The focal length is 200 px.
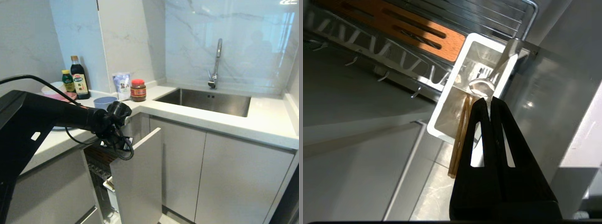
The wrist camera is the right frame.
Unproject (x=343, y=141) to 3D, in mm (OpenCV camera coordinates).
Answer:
(-133, 36, 259)

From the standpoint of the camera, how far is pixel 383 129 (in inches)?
13.55

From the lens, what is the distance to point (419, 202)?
3.195 ft

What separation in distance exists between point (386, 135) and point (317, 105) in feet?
0.390

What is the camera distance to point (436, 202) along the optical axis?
960mm

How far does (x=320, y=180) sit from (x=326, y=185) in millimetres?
15

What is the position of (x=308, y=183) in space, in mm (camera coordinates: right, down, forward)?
(-148, 74, 219)

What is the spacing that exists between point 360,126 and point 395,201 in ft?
1.032

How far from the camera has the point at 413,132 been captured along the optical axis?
0.461 metres

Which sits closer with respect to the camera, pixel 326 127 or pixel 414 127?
pixel 326 127

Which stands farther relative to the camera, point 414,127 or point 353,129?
point 414,127

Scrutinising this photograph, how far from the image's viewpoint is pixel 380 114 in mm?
334

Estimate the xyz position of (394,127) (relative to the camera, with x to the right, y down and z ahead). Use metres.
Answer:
(-0.105, 0.029, 0.381)

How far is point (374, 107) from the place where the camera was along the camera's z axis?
34.4 cm

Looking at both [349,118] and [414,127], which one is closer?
[349,118]

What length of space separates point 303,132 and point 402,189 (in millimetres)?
378

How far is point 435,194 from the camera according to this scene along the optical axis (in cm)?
95.4

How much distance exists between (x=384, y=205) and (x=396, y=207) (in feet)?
0.368

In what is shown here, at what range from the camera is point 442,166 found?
36.26 inches

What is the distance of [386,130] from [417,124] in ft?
0.422

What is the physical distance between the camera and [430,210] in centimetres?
97.3
